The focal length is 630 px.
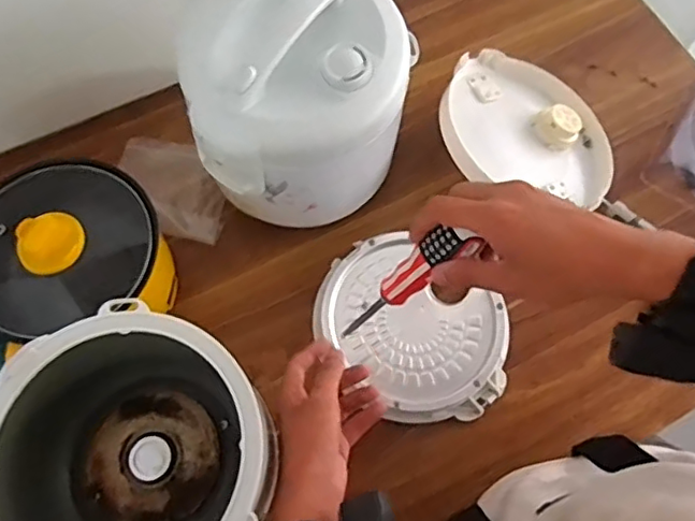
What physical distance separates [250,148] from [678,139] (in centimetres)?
49.6

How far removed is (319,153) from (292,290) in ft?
0.609

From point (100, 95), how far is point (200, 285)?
0.870ft

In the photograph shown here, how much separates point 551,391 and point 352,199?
0.282m

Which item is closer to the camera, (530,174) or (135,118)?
(530,174)

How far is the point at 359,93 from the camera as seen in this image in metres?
0.526

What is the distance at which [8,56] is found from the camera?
2.144 ft

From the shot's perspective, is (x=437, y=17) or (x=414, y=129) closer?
(x=414, y=129)

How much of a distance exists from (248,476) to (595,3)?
0.728 meters

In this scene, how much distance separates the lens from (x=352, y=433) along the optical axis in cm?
55.7

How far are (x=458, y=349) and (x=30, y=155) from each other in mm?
526

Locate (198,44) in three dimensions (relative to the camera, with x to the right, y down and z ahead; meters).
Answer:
(-0.127, -0.184, 0.529)

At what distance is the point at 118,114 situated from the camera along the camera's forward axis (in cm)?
76.2

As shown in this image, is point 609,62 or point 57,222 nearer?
point 57,222

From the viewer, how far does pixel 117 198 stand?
0.658 m

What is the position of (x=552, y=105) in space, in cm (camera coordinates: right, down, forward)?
(24.3, -18.3, 73.8)

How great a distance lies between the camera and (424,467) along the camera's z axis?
24.22 inches

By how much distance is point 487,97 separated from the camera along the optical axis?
2.341 ft

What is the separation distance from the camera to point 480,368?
63.7 cm

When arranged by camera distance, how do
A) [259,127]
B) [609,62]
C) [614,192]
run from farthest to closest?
[609,62], [614,192], [259,127]

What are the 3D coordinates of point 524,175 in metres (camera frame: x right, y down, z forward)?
(0.193, -0.093, 0.683)

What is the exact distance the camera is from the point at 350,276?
66.8 centimetres

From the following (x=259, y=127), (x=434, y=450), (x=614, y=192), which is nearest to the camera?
(x=259, y=127)
